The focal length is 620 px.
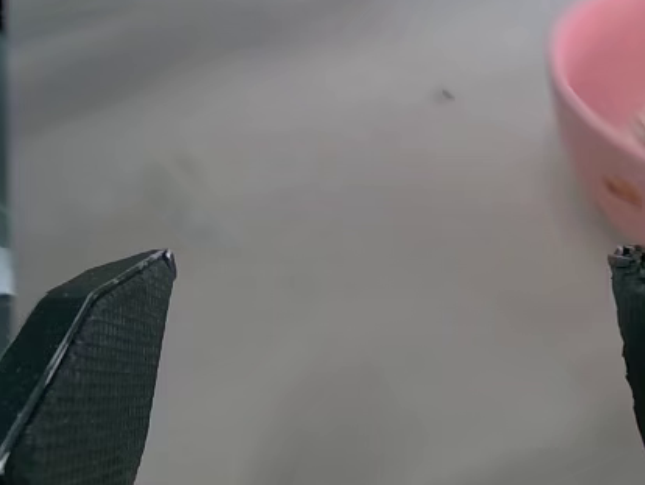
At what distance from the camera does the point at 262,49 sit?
30.2 centimetres

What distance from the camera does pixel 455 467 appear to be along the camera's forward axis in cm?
12.7

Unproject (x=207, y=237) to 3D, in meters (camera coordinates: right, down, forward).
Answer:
(-0.039, -0.002, 0.210)

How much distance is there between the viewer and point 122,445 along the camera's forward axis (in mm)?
79

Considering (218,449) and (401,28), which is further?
(401,28)

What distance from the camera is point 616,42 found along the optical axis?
194 mm

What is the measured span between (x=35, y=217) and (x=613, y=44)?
21.5cm

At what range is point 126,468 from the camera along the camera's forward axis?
0.079 metres

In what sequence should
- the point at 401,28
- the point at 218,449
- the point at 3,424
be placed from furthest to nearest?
the point at 401,28 > the point at 218,449 > the point at 3,424

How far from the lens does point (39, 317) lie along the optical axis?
71 mm

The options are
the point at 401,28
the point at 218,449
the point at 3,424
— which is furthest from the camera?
the point at 401,28

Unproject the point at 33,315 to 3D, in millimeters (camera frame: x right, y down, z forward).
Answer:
(-33, 8, 72)

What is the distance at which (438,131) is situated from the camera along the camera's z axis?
0.229m

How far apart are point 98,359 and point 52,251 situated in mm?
163

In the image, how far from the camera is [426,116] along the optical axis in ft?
0.781

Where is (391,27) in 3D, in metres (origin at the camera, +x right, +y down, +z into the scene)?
(0.034, -0.106, 0.297)

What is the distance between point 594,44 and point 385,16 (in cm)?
14.2

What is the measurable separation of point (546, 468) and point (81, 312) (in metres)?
0.088

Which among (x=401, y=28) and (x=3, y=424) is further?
(x=401, y=28)

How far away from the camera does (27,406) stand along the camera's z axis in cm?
6.0

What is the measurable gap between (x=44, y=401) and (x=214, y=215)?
159mm
